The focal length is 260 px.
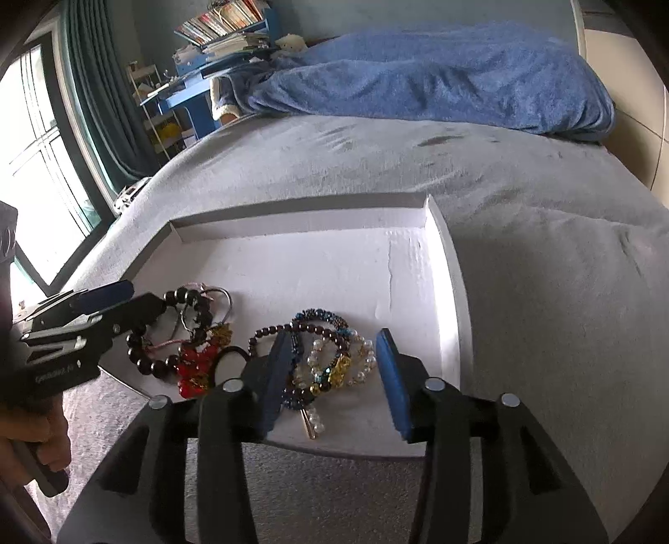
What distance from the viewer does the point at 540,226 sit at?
0.669ft

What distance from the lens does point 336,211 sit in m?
0.223

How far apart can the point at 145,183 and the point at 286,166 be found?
141.3cm

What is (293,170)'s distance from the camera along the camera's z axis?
373 mm

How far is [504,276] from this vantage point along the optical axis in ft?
0.561

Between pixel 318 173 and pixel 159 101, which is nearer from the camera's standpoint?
pixel 318 173

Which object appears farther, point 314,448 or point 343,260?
point 343,260

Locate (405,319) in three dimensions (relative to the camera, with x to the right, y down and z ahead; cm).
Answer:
(4.8, 2.9, 16.0)

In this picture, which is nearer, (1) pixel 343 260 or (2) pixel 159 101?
(1) pixel 343 260

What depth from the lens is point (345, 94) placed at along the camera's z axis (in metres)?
0.642

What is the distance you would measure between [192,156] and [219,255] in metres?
0.450

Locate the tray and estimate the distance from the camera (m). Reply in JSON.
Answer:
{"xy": [301, 205], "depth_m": 0.225}

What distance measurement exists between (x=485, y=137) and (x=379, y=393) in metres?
0.536

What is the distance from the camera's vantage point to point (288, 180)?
13.81 inches

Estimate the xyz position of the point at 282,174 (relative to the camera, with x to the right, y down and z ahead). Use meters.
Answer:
(-0.075, -0.154, 0.371)

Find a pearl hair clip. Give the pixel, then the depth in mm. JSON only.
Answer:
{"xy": [312, 421], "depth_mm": 122}

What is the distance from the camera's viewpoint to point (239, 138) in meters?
0.609

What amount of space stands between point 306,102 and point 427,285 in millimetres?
769

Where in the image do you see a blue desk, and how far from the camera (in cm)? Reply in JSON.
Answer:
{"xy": [188, 96], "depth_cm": 104.4}

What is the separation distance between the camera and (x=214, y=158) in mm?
519
